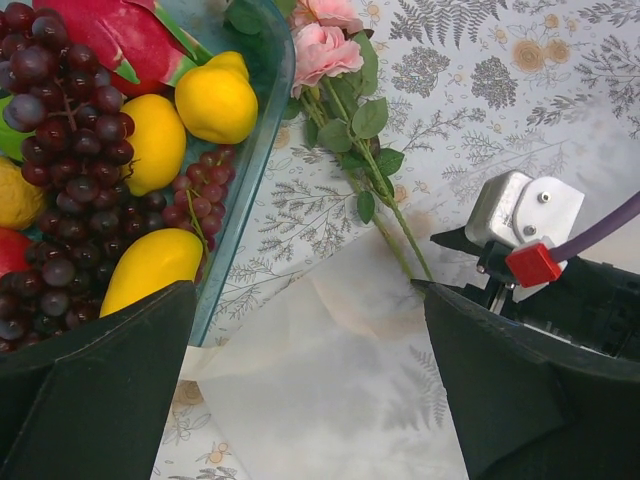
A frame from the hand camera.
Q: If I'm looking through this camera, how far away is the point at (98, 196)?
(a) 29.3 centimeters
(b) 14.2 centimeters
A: a
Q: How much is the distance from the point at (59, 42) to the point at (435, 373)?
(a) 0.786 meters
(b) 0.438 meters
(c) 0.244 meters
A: b
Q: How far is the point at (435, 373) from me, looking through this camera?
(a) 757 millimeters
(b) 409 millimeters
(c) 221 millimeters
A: b
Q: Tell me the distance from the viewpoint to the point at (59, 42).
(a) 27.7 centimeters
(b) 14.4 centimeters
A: a
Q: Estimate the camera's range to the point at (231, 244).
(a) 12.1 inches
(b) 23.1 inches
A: a
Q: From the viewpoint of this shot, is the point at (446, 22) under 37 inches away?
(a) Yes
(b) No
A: a
